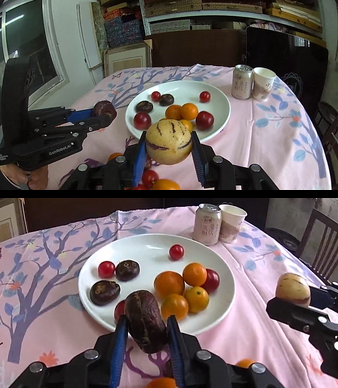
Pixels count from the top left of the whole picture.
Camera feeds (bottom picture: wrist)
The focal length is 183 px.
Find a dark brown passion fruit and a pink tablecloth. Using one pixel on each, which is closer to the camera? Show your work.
Dark brown passion fruit: pixel (145, 321), depth ≈ 10.5 cm
Pink tablecloth: pixel (31, 270), depth ≈ 34.0 cm
Comparison: 10.5 < 34.0
Closer: dark brown passion fruit
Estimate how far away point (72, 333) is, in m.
0.233
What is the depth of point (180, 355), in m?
0.080
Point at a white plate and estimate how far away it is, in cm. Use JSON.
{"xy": [149, 246], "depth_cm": 38.1}
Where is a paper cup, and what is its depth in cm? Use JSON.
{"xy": [231, 223], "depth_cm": 38.6}
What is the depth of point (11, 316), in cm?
24.7
